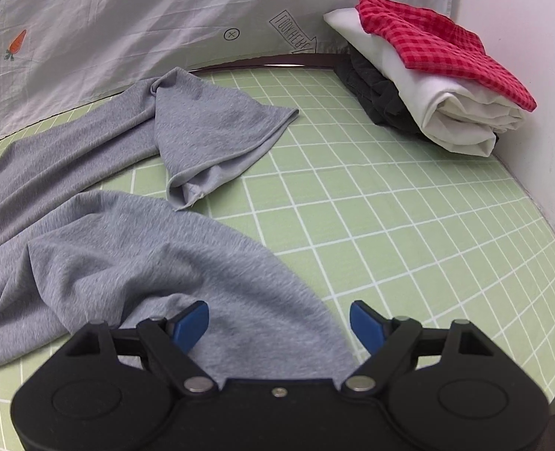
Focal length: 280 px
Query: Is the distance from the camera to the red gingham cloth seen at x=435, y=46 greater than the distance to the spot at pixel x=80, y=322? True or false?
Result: True
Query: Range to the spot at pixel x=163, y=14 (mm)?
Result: The camera is 332 mm from the spot at pixel x=163, y=14.
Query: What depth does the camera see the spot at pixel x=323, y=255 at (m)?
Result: Estimated at 0.223 m.
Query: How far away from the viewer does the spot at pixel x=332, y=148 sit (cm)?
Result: The camera is 32.3 cm from the spot at pixel x=332, y=148.
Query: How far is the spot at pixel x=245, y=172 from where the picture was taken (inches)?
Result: Maybe 11.0 in.
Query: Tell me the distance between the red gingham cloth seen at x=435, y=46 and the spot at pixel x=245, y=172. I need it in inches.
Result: Close to 10.4 in.
